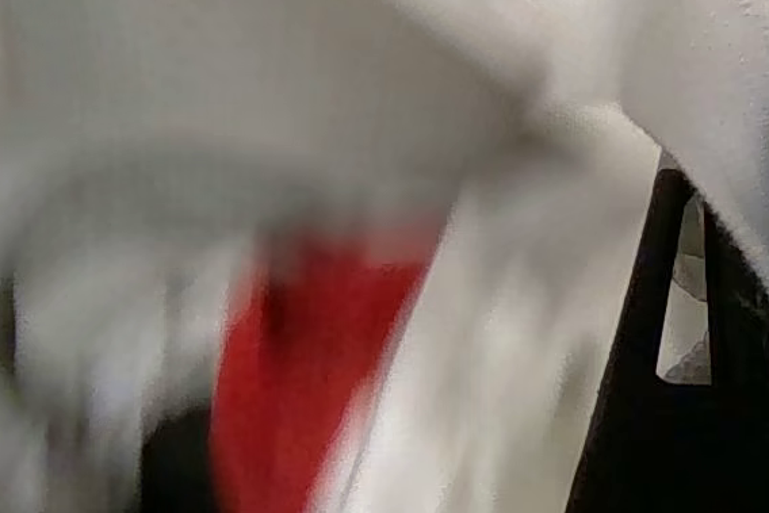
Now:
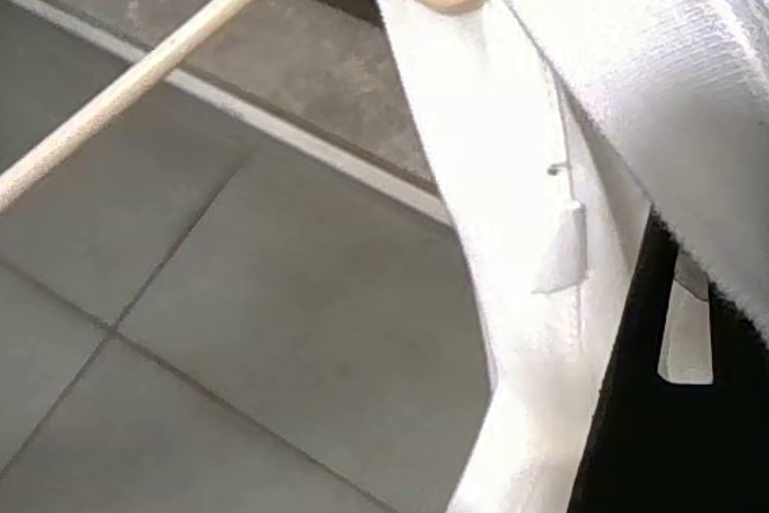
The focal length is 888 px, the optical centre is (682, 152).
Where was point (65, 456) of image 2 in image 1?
out of view
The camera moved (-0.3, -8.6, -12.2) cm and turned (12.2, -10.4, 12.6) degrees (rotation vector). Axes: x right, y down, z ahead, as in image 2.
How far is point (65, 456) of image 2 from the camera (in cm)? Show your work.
Same point in image 1: out of view, so can't triangulate
Depth ≈ 84.5 cm
